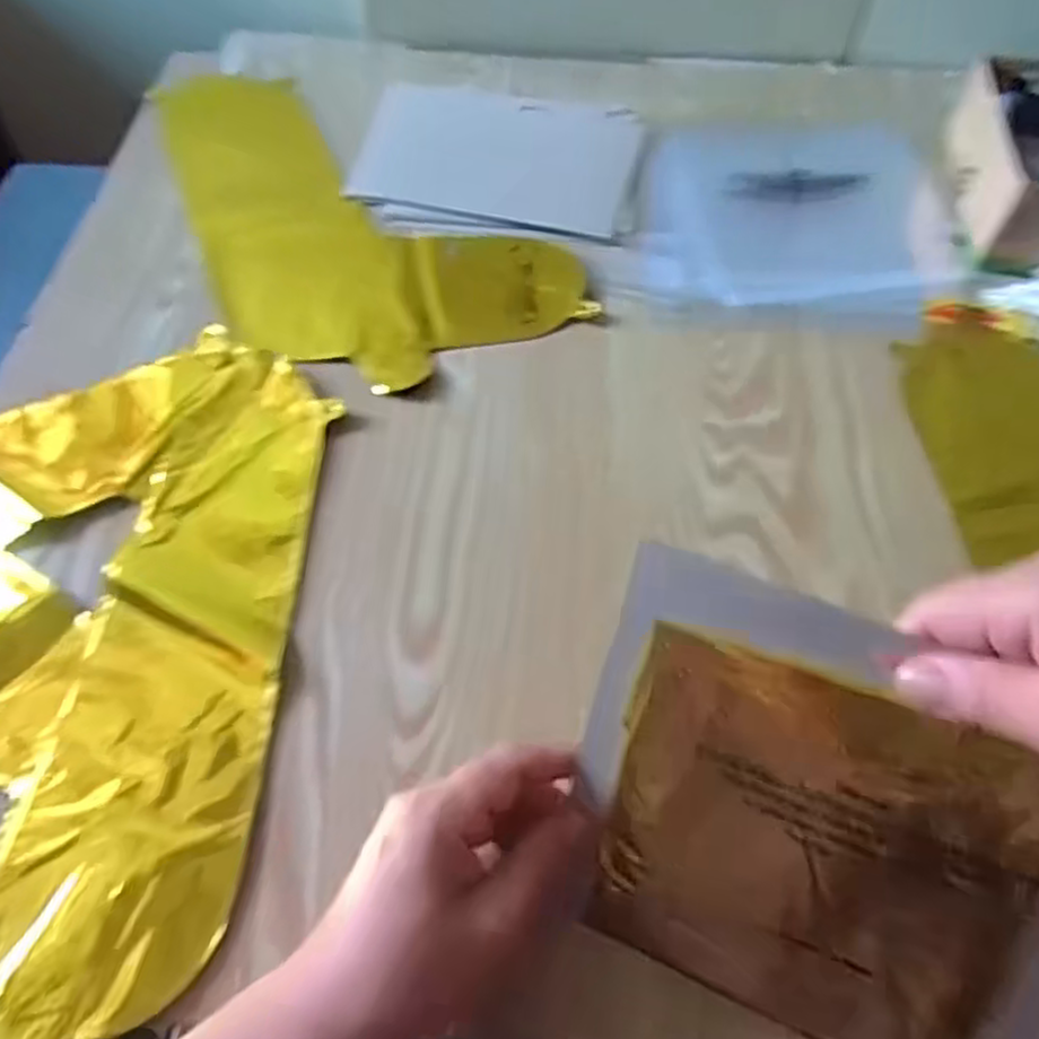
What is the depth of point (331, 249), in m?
0.568
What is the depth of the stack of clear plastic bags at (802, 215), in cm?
63.8
